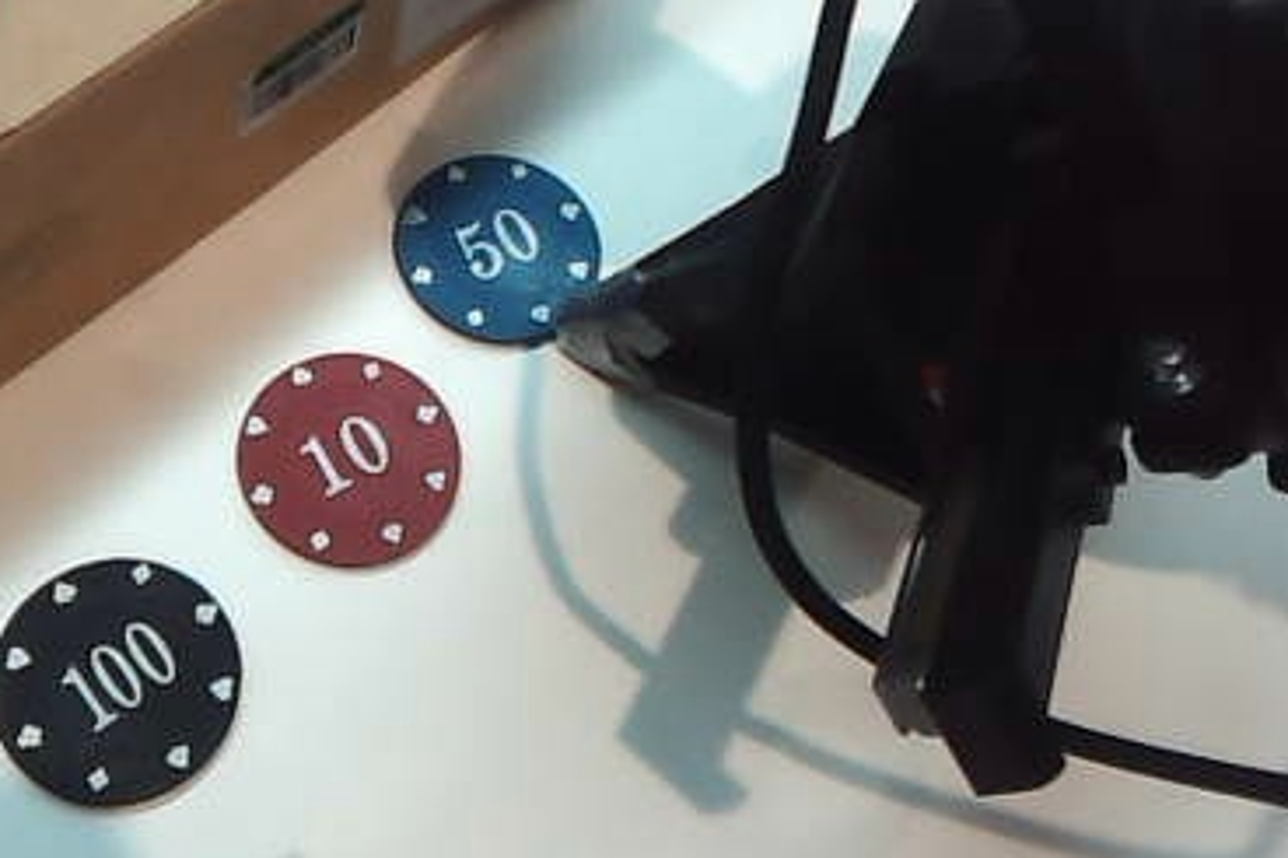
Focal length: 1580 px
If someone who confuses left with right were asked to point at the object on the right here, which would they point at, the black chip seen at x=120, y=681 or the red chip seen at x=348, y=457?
the black chip

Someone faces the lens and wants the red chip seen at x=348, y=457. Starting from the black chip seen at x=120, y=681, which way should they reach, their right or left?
left

